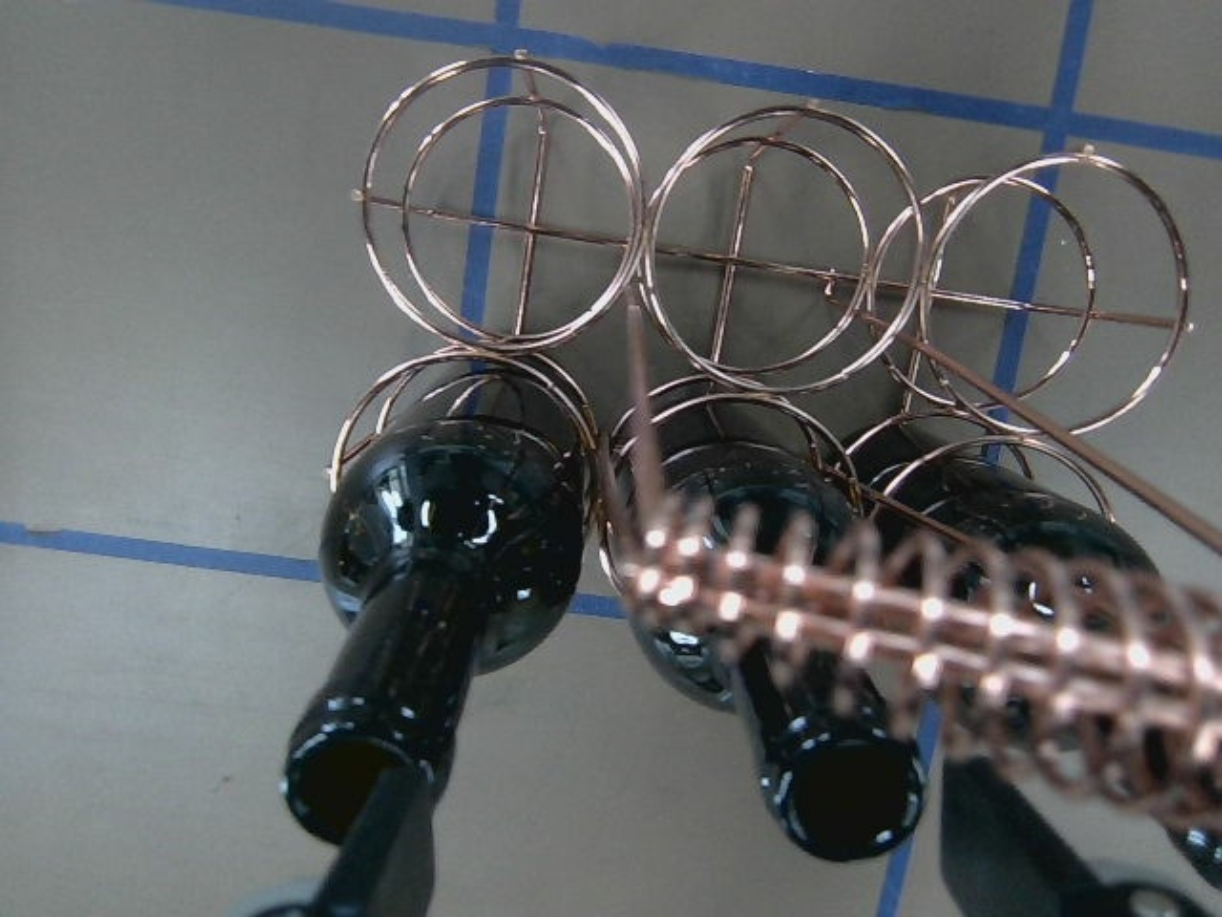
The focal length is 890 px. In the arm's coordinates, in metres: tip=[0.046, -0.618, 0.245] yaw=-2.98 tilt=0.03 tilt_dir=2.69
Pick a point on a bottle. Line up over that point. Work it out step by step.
Bottle: at (455, 516)
Spot straight below the gripper: (652, 629)
Offset right in the image ~ -0.049 m
Offset up in the image ~ 0.037 m
Image right, in the arm's axes = (cos(yaw), sin(yaw)) = (cos(-2.98), sin(-2.98)) = (-0.987, -0.161)
Image up, in the arm's axes = (-sin(yaw), cos(yaw)) = (0.161, -0.987)
Move = offset right * image right + offset up * image up = -0.049 * (-0.987, -0.161) + 0.037 * (0.161, -0.987) = (0.054, -0.029) m
New position = tip + move = (0.046, -0.618) + (0.054, -0.029) = (0.100, -0.647) m
Distance to move = sqrt(0.054**2 + (-0.029)**2) = 0.061 m
Already lined up (within 0.02 m)? 0.061 >= 0.02, so no
